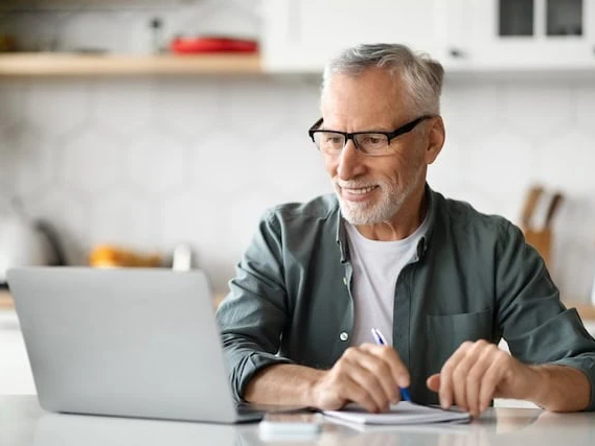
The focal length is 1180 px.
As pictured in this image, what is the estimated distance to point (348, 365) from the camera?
66.9 inches

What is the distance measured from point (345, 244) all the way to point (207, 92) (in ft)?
6.01

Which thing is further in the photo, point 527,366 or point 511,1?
point 511,1

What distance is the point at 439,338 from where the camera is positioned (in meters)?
2.27

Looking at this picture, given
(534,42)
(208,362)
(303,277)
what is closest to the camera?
(208,362)

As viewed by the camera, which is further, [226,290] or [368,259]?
[226,290]

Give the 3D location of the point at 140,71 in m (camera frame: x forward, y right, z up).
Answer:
(3.75, -0.50, 0.48)

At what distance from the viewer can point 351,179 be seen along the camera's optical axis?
221 centimetres

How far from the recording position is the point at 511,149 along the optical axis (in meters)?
3.84

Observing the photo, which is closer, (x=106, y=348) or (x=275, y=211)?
(x=106, y=348)

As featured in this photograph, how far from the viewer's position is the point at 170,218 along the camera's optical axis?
13.3 feet

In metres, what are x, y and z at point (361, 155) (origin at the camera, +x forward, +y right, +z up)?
(2.22, 0.12, 0.13)

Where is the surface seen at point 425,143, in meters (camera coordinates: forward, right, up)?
(2.35, 0.25, 0.16)

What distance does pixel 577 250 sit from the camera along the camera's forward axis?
3.79m

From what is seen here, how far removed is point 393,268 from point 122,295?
2.77ft

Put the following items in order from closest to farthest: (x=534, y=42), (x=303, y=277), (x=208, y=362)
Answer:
(x=208, y=362) → (x=303, y=277) → (x=534, y=42)

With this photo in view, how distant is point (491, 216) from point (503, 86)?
1550 mm

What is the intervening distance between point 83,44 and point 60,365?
2538 mm

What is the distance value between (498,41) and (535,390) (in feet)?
6.16

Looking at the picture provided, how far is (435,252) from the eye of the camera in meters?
2.33

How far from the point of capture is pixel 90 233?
4.10 meters

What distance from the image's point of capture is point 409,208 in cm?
235

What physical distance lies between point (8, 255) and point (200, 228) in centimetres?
64
